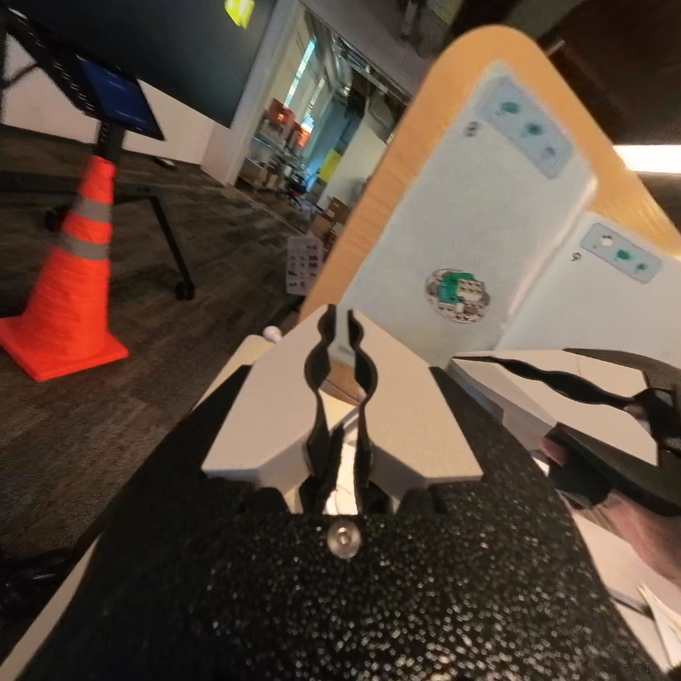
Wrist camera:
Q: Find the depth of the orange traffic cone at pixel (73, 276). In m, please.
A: 0.892 meters.
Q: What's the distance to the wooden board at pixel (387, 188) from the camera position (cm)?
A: Approximately 15.8 centimeters.
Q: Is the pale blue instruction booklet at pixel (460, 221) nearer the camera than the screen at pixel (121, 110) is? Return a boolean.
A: True
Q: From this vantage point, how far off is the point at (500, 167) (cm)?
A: The point at (500, 167) sits about 16.2 centimeters away.
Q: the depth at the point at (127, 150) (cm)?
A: That's 299.6 centimeters.
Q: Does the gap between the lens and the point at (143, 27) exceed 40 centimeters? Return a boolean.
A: True
